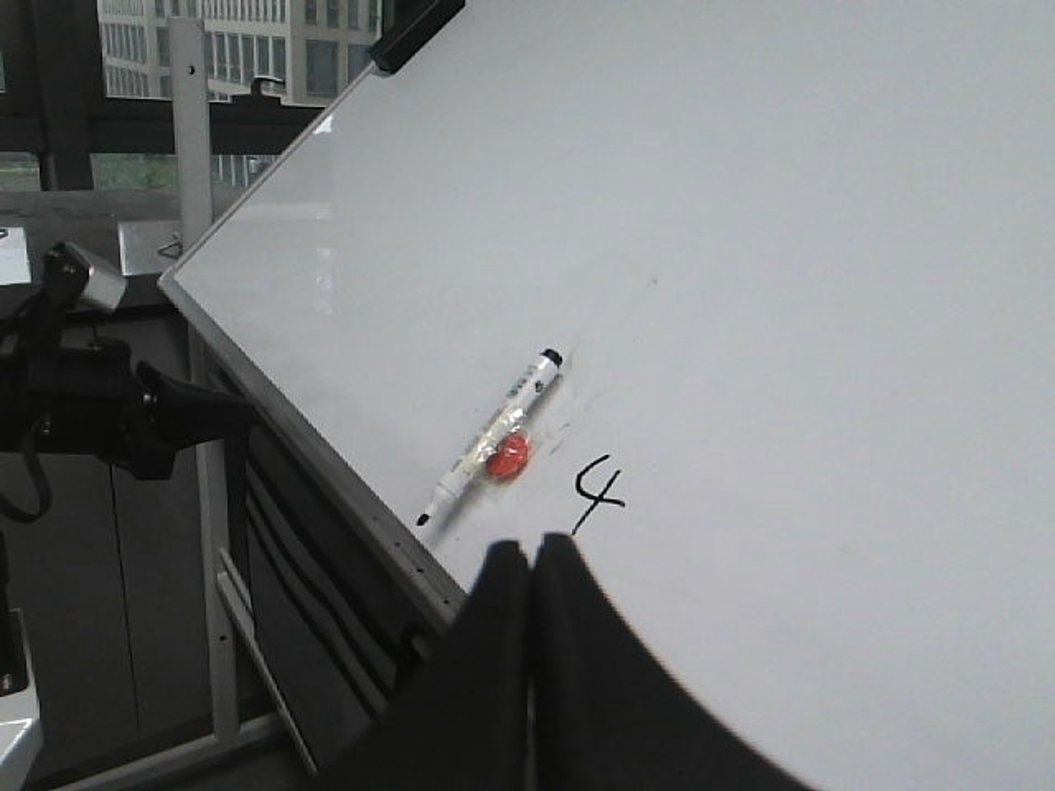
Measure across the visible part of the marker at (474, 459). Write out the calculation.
Actual size ≈ 13.1 cm
Endpoints: (423, 525), (557, 353)
Size in pixels = √((557 − 423)² + (525 − 353)²) = 218 px
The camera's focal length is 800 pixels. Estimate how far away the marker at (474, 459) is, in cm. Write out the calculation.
Distance = focal length × actual size / size in pixels = 800 × 13.1 / 218 = 48.1 cm
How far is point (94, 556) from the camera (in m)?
1.127
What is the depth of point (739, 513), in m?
0.375
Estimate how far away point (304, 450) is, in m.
0.593
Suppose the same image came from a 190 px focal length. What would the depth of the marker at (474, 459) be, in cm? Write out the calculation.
Distance = focal length × actual size / size in pixels = 190 × 13.1 / 218 = 11.4 cm
